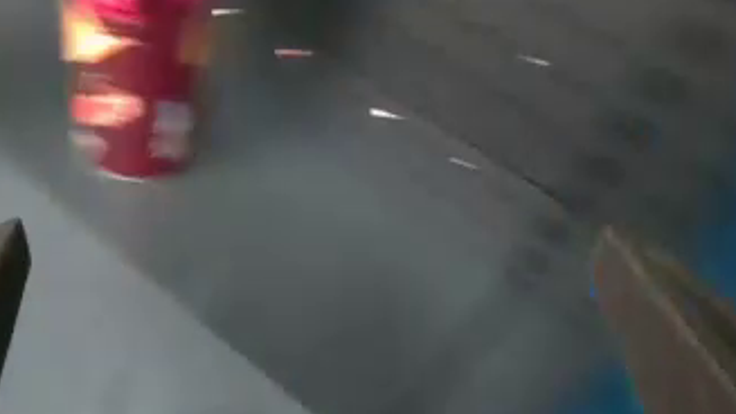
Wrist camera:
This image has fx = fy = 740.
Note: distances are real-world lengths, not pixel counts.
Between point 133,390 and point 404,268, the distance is 166 millimeters.
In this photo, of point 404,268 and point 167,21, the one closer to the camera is point 167,21.
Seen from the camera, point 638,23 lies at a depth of 335 millimeters.
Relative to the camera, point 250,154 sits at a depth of 442 millimeters.
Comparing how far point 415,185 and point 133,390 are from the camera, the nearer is point 133,390.
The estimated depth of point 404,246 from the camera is 430 millimeters.
